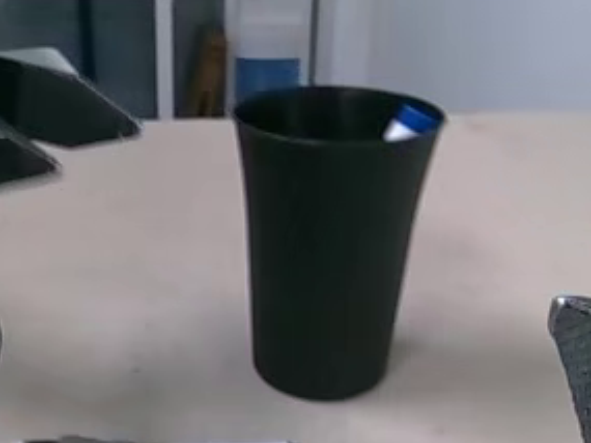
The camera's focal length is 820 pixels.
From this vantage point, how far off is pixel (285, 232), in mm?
320 mm.
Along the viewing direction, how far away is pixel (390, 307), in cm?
About 35.0 cm from the camera.
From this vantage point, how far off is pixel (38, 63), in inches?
Estimated at 12.8 in.
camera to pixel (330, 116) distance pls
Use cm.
Maybe 37.4 cm.
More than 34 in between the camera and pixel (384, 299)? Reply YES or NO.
NO
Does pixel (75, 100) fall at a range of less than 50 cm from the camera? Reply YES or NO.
YES
